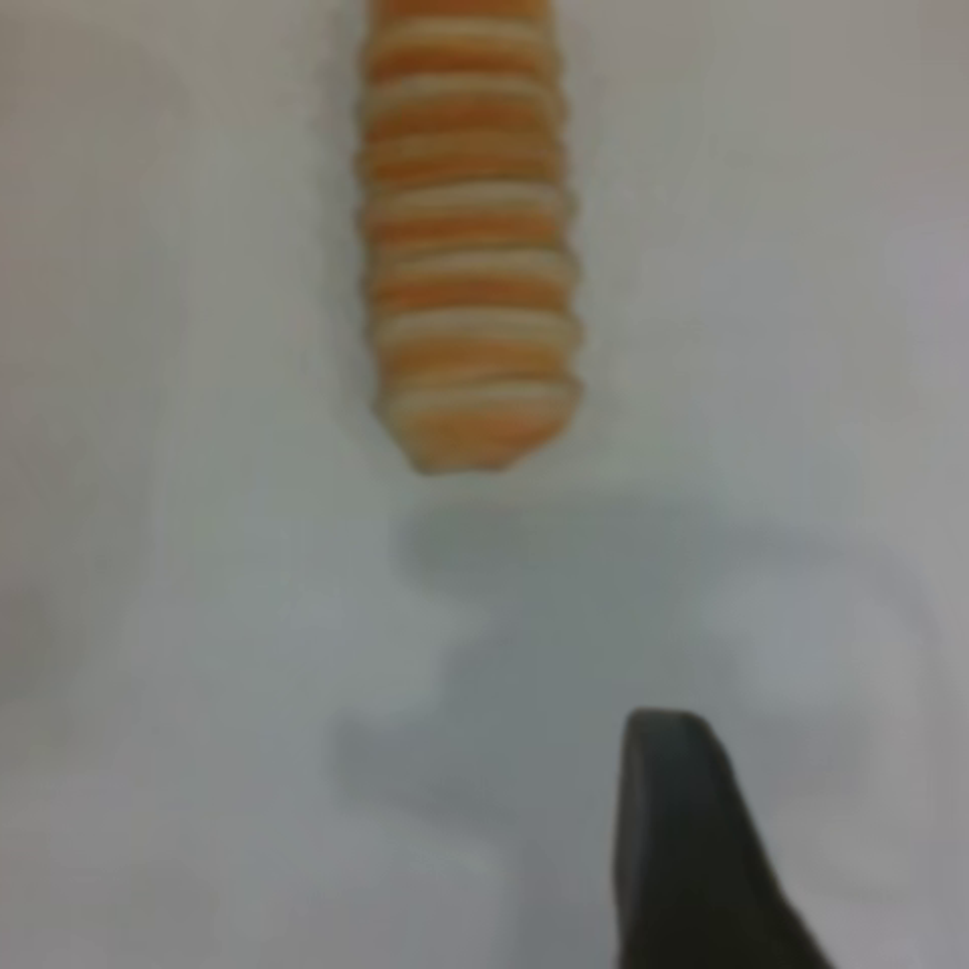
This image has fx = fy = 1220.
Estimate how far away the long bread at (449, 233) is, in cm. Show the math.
Real span ≈ 5.7 cm
Opposite edges: (365, 239), (566, 227)
Span in pixels = sqrt((566 - 365)^2 + (239 - 227)^2) = 201 px
Depth = focal length * real span / span in pixels = 1220 * 5.7 / 201 = 34.6 cm
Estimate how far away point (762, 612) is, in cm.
37.7
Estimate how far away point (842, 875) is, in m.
0.372
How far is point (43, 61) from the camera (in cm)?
38.3
